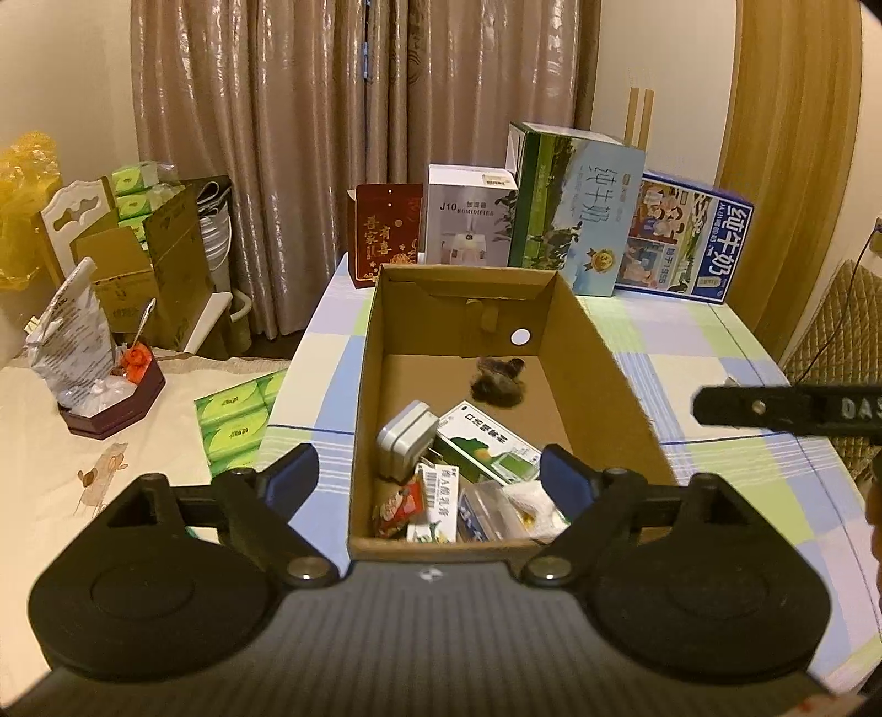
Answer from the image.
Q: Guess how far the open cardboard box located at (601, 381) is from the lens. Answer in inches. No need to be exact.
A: 14 in.
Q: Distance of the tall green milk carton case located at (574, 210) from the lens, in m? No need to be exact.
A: 0.60 m.
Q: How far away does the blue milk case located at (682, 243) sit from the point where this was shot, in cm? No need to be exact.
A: 65 cm.
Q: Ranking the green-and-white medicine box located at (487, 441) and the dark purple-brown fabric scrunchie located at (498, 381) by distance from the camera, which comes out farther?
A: The dark purple-brown fabric scrunchie.
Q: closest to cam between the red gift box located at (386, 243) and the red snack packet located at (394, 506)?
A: The red snack packet.
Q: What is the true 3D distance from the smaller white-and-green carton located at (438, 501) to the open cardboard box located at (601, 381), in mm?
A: 183 mm.
